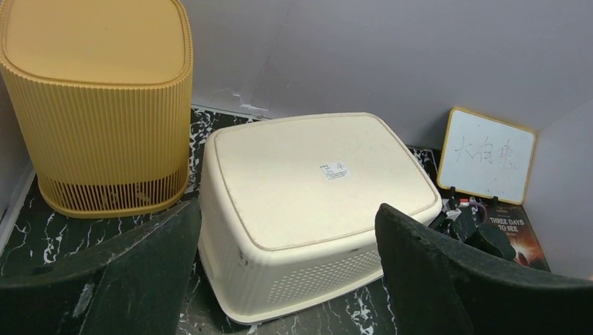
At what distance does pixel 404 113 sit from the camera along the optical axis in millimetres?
864

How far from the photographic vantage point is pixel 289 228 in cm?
42.3

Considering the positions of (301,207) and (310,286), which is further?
(310,286)

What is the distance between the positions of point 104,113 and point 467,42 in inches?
27.07

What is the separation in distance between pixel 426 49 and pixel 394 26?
10.0cm

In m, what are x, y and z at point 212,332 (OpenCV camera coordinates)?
(-0.135, 0.265, 0.533)

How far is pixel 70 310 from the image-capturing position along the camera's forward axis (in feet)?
0.20

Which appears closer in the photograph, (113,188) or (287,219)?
(287,219)

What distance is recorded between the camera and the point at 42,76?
33.0 centimetres

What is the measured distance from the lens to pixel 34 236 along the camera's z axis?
20.18 inches

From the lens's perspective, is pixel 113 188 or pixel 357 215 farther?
pixel 113 188

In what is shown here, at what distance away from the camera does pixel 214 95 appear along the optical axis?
75.9 cm

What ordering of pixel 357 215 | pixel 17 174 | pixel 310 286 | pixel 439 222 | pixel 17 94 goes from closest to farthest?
1. pixel 17 94
2. pixel 357 215
3. pixel 310 286
4. pixel 17 174
5. pixel 439 222

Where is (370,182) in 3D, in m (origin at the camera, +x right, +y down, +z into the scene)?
(0.113, 0.023, 0.515)

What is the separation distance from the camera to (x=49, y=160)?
1.421 feet

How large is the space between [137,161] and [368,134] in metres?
0.37

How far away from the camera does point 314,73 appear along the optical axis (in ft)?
2.42

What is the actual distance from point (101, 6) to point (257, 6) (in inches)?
10.90

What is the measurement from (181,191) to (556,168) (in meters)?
0.94

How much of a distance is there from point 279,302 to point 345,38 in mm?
507

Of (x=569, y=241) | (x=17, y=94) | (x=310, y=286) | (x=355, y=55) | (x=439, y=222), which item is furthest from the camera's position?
(x=569, y=241)

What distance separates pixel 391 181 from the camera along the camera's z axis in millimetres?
528

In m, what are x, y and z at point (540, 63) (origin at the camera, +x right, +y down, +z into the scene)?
(0.547, -0.233, 0.747)
